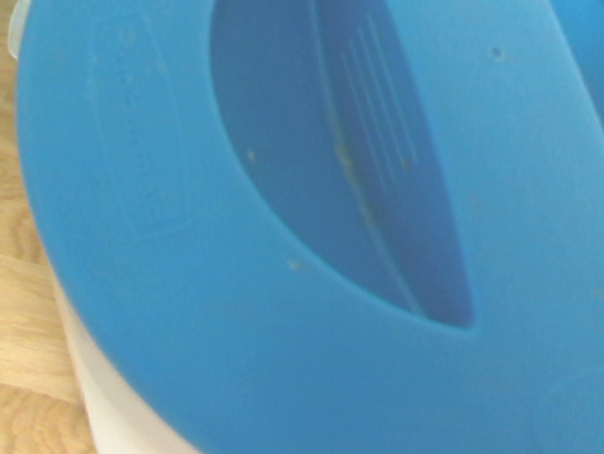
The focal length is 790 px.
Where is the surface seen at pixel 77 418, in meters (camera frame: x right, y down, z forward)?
(-0.092, 0.078, 0.326)

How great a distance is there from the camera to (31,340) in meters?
0.330

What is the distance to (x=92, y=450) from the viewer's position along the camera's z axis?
323mm

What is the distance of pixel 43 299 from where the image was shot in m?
0.337

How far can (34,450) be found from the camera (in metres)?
0.317

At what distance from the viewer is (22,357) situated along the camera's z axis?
0.327 m

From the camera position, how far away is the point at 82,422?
0.325m

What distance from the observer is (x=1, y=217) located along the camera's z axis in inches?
13.50

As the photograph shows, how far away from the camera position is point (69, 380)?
1.080 ft

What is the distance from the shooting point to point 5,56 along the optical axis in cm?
36.8
